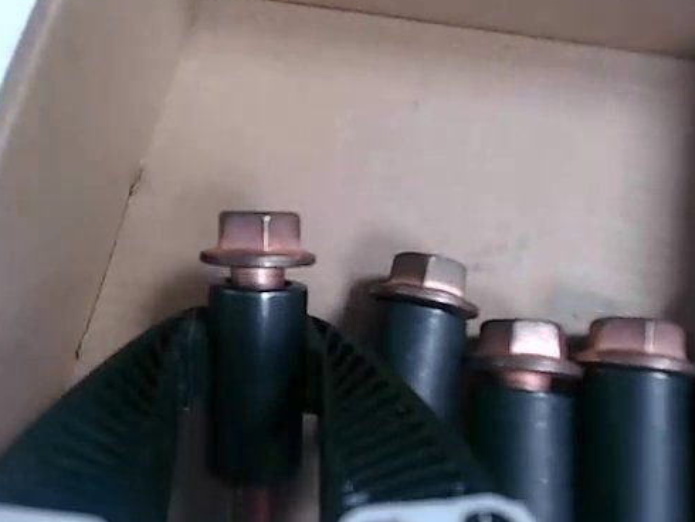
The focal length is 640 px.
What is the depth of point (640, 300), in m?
0.140
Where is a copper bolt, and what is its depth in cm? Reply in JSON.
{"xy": [257, 240], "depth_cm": 12.4}
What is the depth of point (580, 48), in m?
0.159
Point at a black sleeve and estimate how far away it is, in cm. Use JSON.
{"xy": [254, 389], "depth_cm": 12.1}
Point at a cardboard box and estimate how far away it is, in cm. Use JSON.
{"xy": [95, 197], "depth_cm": 14.8}
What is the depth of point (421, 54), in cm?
16.4
